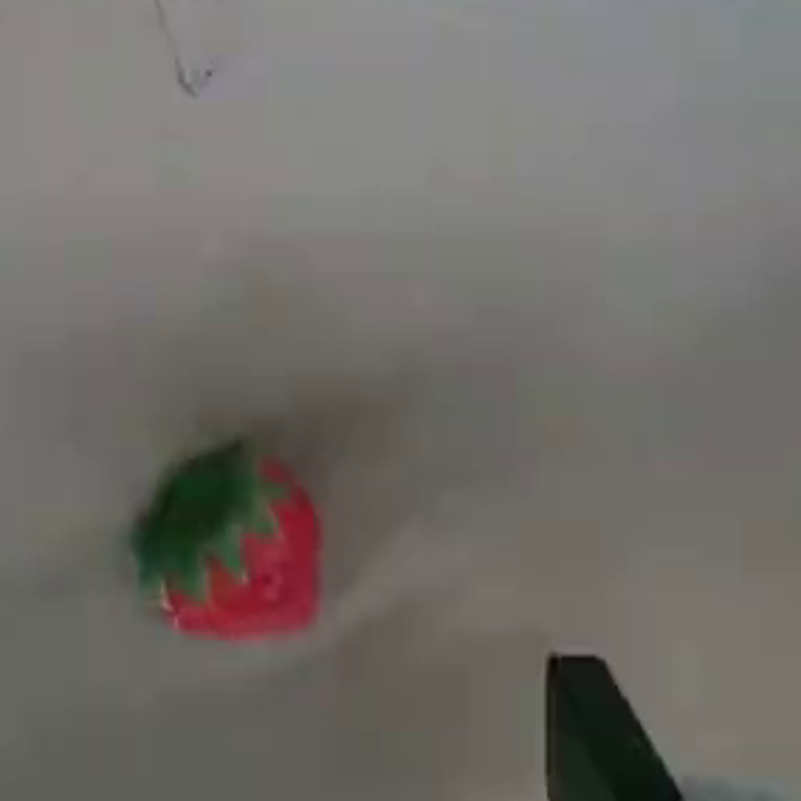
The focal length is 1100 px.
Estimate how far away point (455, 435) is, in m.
0.195
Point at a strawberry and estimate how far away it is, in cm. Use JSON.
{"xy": [229, 531], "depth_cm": 17.9}
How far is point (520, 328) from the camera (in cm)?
19.2
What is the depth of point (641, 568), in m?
0.198
